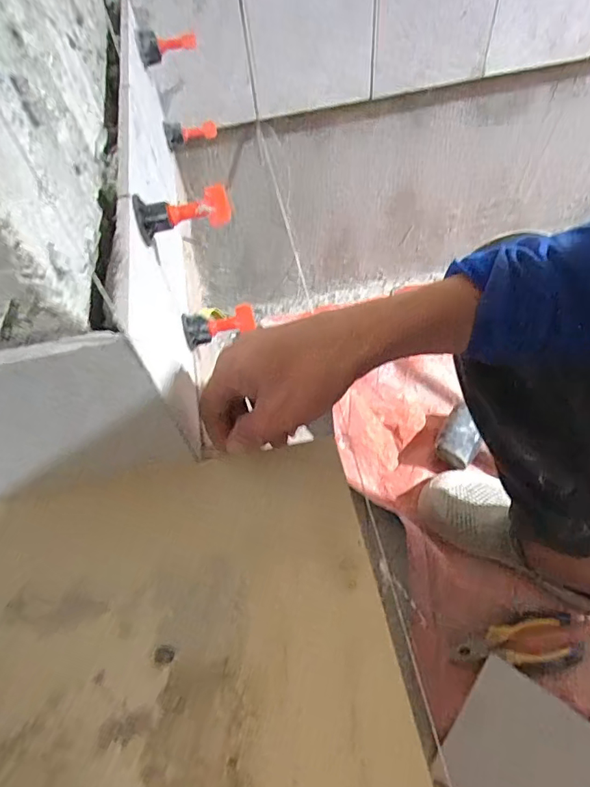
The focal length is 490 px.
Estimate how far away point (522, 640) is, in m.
0.604
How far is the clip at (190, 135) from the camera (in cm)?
56.8
